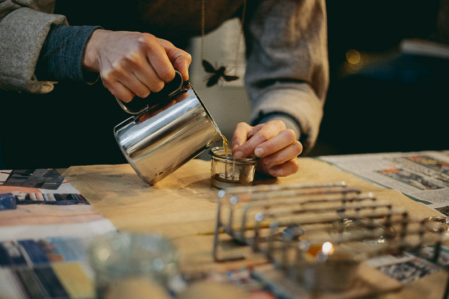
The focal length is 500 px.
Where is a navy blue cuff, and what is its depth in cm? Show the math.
Position in the image: (65, 54)
Endpoints: (52, 80), (79, 26)
Size in pixels = √((79 − 52)² + (80 − 26)²) = 60 px
Physical size ≈ 7.5 cm
Depth = focal length × physical size / size in pixels = 500 × 7.5 / 60 = 62.5 cm
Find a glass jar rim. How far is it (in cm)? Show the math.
Position in the image: (230, 158)
Endpoints: (209, 152), (256, 161)
Size in pixels = √((256 − 209)² + (161 − 152)²) = 48 px
Physical size ≈ 5.9 cm
Depth = focal length × physical size / size in pixels = 500 × 5.9 / 48 = 61.5 cm
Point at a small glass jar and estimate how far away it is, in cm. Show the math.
Position in the image: (230, 169)
Endpoints: (211, 165), (253, 174)
Size in pixels = √((253 − 211)² + (174 − 165)²) = 43 px
Physical size ≈ 5.4 cm
Depth = focal length × physical size / size in pixels = 500 × 5.4 / 43 = 62.8 cm
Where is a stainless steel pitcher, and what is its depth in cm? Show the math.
Position in the image: (165, 131)
Endpoints: (128, 161), (200, 101)
Size in pixels = √((200 − 128)² + (161 − 101)²) = 94 px
Physical size ≈ 10.8 cm
Depth = focal length × physical size / size in pixels = 500 × 10.8 / 94 = 57.4 cm
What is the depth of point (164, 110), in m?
0.576
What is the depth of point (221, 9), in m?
0.832
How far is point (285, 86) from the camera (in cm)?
84.0
